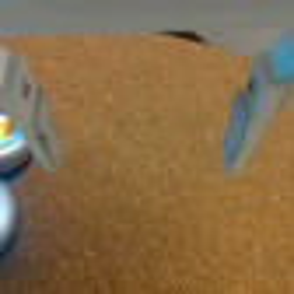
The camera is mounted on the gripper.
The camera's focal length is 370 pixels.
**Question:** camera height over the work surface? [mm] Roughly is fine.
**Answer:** 305 mm

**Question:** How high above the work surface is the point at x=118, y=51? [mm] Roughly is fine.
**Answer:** 0 mm

